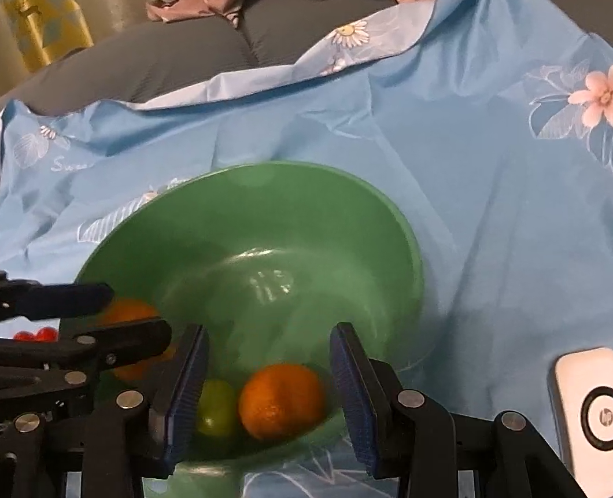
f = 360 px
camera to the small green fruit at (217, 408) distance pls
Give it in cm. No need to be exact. 17 cm
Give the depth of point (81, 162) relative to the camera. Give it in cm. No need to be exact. 55 cm
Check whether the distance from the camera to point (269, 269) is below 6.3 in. no
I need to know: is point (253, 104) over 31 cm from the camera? yes
